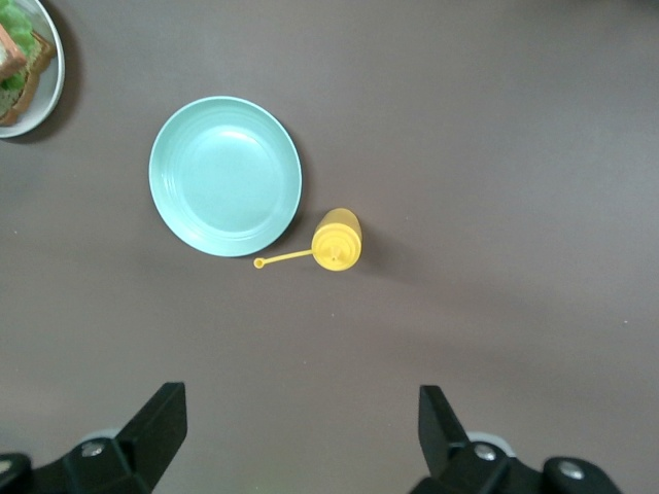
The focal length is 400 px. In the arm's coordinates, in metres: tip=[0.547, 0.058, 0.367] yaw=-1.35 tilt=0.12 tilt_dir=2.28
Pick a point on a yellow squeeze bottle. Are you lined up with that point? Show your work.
Yellow squeeze bottle: at (335, 249)
Going straight down, the gripper lands at: (342, 271)
Offset right in the image ≈ -0.007 m
Offset up in the image ≈ 0.022 m
Image right, in the arm's axes = (cos(yaw), sin(yaw)) = (cos(-1.35), sin(-1.35)) = (0.219, -0.976)
Image up, in the arm's axes = (-sin(yaw), cos(yaw)) = (0.976, 0.219)
Move = offset right × image right + offset up × image up = -0.007 × (0.219, -0.976) + 0.022 × (0.976, 0.219) = (0.020, 0.012) m
Goal = tip + move = (0.547, 0.058) + (0.020, 0.012) = (0.567, 0.070) m
Distance to move = √(0.020² + 0.012²) = 0.023 m
Lined up (within 0.02 m)? 0.023 ≥ 0.02, so no
